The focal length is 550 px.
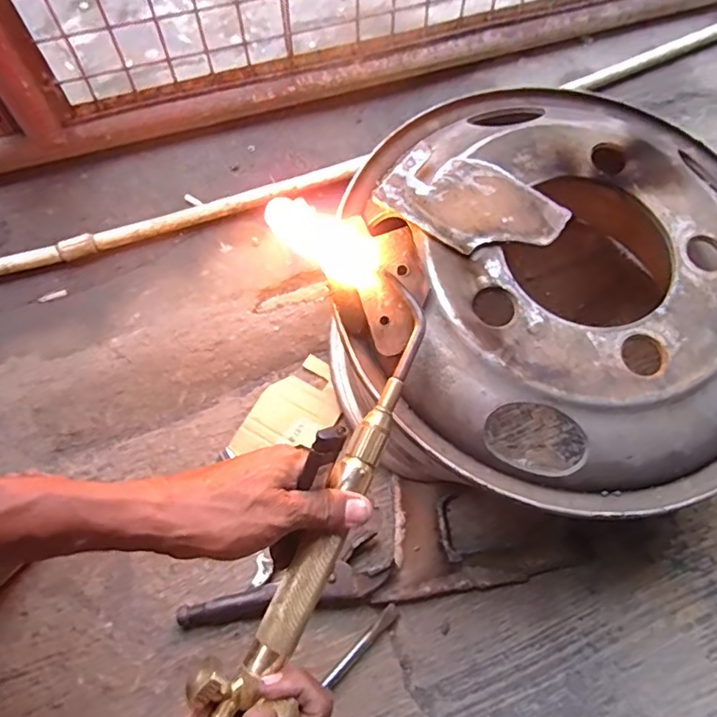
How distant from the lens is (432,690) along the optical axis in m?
0.518

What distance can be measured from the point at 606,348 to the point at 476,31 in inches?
24.07

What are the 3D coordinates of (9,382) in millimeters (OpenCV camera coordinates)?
(-392, 29, 625)

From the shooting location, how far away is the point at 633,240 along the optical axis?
0.708 meters

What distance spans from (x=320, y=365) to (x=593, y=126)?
0.375 meters

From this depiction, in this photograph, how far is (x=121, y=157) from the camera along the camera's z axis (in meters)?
0.780

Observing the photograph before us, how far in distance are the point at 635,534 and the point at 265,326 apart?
478 millimetres

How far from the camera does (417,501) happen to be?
0.583m

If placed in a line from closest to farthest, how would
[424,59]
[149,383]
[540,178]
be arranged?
[540,178] → [149,383] → [424,59]

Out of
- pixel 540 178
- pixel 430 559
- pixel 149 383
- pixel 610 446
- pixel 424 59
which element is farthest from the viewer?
pixel 424 59

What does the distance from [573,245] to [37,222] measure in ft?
2.303

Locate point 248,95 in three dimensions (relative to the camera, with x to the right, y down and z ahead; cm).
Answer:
(-15.1, -36.3, 78.2)

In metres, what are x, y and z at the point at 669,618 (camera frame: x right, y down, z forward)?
(0.319, 0.267, 0.545)

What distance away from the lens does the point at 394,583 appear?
54.6cm

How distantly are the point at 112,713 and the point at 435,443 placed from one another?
1.349 ft

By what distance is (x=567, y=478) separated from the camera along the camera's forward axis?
0.423 meters

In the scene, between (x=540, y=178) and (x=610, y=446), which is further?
(x=540, y=178)

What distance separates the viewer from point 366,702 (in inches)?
20.20

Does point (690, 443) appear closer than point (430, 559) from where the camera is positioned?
Yes

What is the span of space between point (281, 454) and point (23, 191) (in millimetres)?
644

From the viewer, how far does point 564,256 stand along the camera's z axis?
713 mm

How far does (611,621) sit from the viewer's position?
542 millimetres

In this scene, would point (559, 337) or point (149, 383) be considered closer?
point (559, 337)
